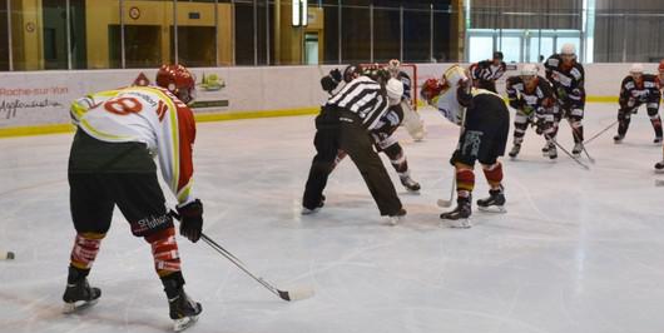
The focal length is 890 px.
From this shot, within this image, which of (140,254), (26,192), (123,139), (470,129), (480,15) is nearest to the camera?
(123,139)

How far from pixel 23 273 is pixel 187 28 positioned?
34.0 ft

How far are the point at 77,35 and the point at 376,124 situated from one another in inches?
326

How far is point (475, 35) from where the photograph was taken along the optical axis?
2092 centimetres

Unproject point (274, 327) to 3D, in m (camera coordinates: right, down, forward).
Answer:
(-0.24, 0.69, 3.78)

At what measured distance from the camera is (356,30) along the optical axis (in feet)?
58.0

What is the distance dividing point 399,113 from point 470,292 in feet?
8.71

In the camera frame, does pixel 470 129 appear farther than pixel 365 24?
No

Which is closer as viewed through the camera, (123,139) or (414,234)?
(123,139)

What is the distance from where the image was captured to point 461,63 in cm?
1976

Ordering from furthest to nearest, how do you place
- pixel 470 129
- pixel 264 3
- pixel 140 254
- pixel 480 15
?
pixel 480 15
pixel 264 3
pixel 470 129
pixel 140 254

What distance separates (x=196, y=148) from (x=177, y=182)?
6.89 metres

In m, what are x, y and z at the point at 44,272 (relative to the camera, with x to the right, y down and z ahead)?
(-1.54, 0.57, 4.66)

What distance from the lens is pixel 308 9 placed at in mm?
17448

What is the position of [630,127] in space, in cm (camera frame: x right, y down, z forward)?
(434, -58, 1316)

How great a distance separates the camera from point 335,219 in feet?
20.5

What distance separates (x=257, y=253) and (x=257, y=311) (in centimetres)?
117

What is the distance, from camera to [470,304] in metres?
4.16

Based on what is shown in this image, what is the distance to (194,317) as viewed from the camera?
3793 mm

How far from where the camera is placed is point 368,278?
4.65 m

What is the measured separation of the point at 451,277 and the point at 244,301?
115cm

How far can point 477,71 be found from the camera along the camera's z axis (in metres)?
8.55

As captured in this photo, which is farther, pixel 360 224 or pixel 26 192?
pixel 26 192
